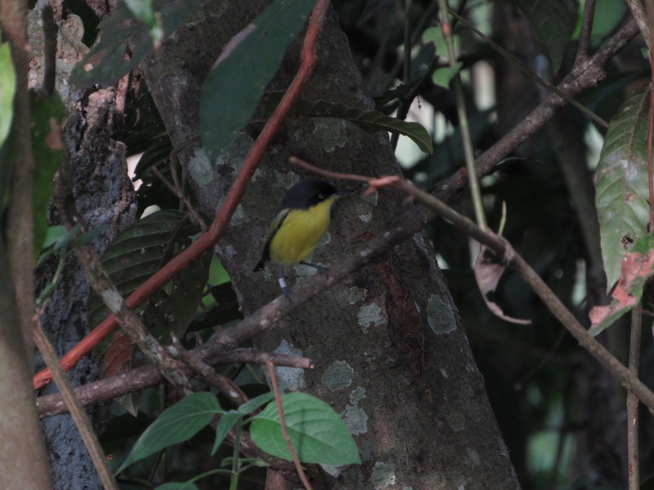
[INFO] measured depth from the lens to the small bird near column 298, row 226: 86 centimetres
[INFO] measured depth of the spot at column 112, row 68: 73 centimetres
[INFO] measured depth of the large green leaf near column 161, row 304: 84 centimetres
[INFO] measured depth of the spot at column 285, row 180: 78 centimetres
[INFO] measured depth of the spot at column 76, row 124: 83 centimetres
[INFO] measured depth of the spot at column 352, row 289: 75 centimetres
